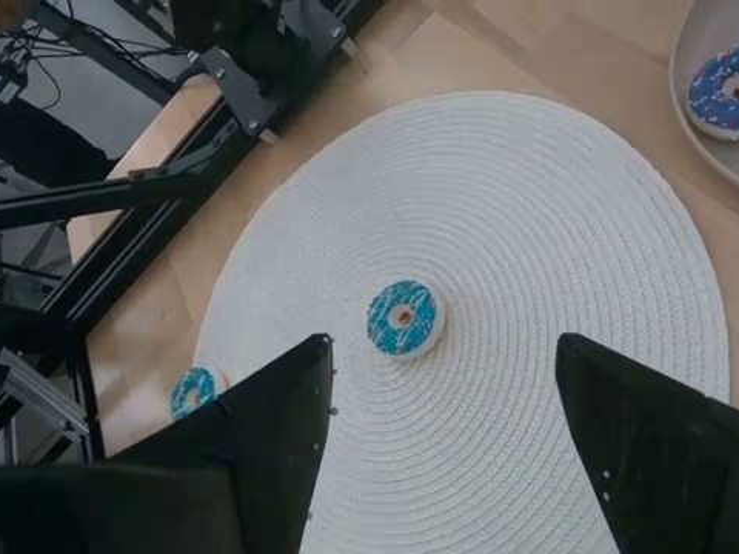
If the small teal donut at pixel (404, 328) were slid straight toward the larger blue donut at pixel (728, 113), would it move right or left across the image?
right

After img = np.flipud(img), which side of the small teal donut at pixel (404, 328) is the larger blue donut at pixel (728, 113) on, right or left?
right

